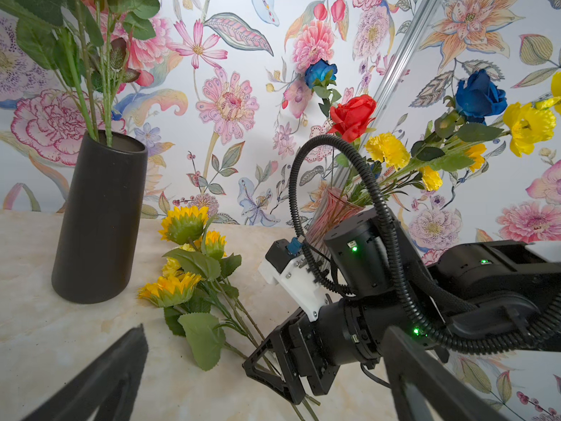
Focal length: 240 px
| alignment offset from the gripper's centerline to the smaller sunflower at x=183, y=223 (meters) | 0.146 left, then 0.134 down |
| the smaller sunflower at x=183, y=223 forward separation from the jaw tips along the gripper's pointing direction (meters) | 0.310 |
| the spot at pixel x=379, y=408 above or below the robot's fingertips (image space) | below |
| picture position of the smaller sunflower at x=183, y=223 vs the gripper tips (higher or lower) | higher |
